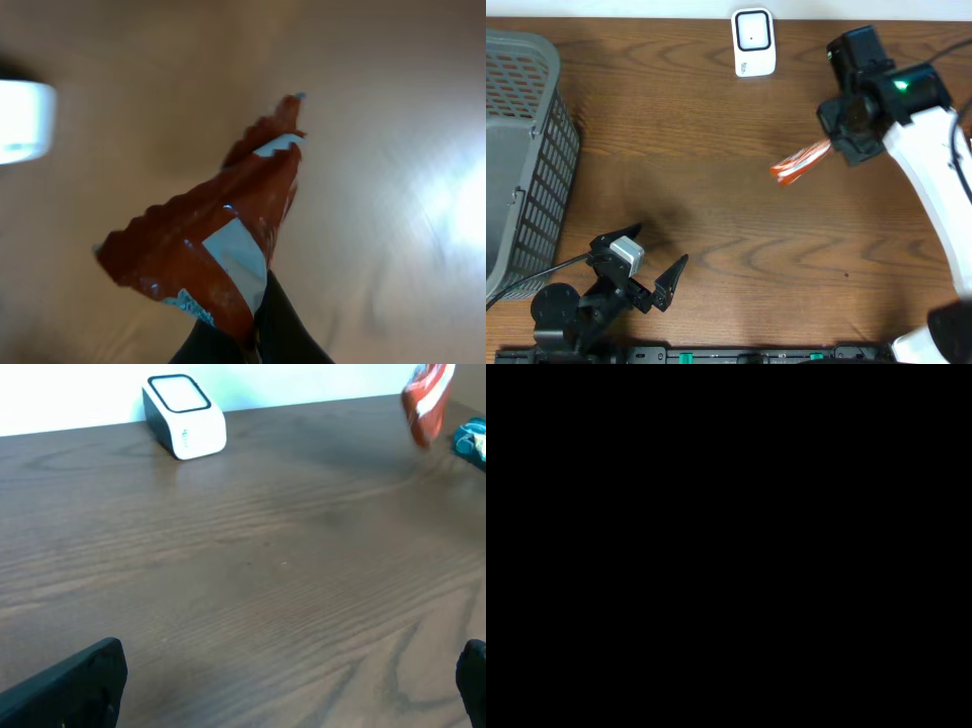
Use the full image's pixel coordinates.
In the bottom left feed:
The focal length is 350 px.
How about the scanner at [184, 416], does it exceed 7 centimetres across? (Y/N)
Y
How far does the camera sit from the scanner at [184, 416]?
About 49 centimetres
